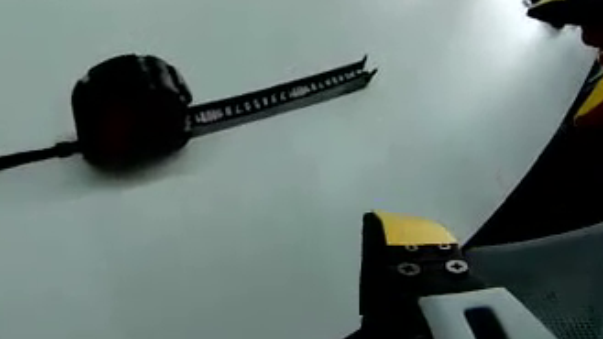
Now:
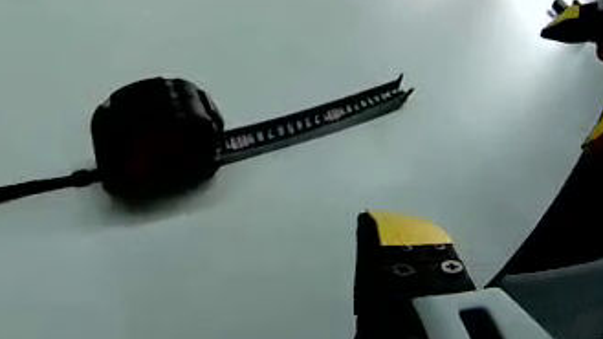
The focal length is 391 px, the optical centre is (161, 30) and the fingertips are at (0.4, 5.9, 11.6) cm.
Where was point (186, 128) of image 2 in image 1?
[157, 100]
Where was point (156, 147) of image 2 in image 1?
[131, 117]
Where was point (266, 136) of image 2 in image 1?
[234, 111]
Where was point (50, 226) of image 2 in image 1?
[36, 195]
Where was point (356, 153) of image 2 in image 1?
[322, 127]
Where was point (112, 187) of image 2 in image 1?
[92, 158]
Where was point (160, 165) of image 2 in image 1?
[134, 137]
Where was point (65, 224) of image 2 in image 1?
[49, 193]
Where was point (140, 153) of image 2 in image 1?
[115, 125]
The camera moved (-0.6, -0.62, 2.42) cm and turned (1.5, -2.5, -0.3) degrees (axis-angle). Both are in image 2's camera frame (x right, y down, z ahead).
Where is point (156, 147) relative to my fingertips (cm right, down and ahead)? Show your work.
In image 1: (131, 117)
Lens distortion: small
Corrected for the turn = (131, 117) rotated by (-1.5, 2.5, 0.3) degrees = (147, 127)
Parallax in y = 127 - 147 = -20 px
Pixels from centre = 127 - 30 = 97 px
Depth = (focal length * move down - pixels from centre * move ahead) / parallax = (391 * (-0.62) - 97 * 2.42) / (-20) = (-242.42 - 234.74) / (-20) = -477.16 / (-20) = 23.9 cm
Right of the camera ≈ -0.3 cm
Down from the camera ≈ 7.4 cm
Offset = (right, down, depth) - fingertips = (-0.3, 7.4, 23.9) - (0.4, 5.9, 11.6) = (-0.7, 1.5, 12.3) cm
Between the fingers? no
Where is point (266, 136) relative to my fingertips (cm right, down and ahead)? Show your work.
In image 1: (234, 111)
Lens distortion: too large to triangulate
Estimated depth ≈ 30.6 cm
Right of the camera ≈ 8.7 cm
Down from the camera ≈ 8.7 cm
Offset = (right, down, depth) - fingertips = (8.7, 8.7, 30.6) - (0.4, 5.9, 11.6) = (8.3, 2.8, 19.0) cm
Between the fingers? no
